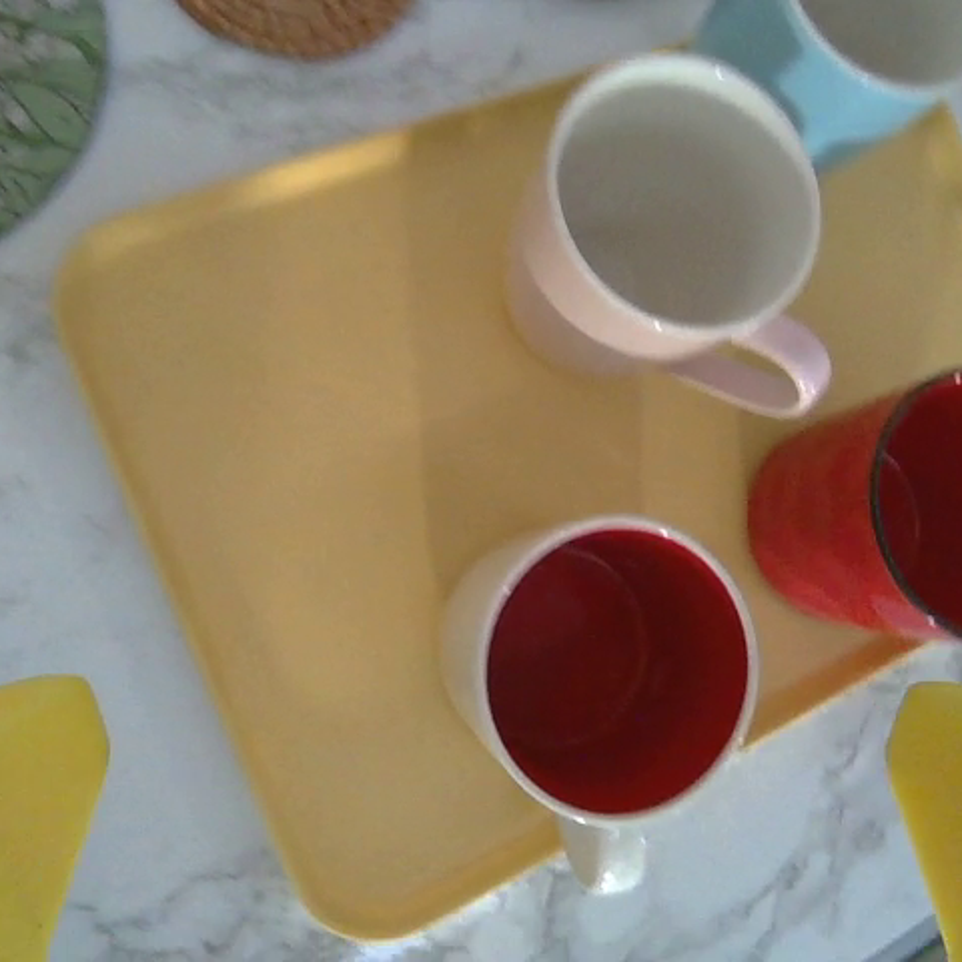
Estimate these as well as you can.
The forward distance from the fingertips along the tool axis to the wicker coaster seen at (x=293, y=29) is 10.9 inches.
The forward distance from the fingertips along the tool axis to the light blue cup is 7.6 inches.
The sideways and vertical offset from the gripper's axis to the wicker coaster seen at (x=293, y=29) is 3.2 inches to the left and 3.0 inches up.
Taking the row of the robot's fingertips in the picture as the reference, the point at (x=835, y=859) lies below it.
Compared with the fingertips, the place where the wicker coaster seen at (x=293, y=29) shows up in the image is higher.
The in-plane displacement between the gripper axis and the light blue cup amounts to 4.1 inches to the right and 2.5 inches up.
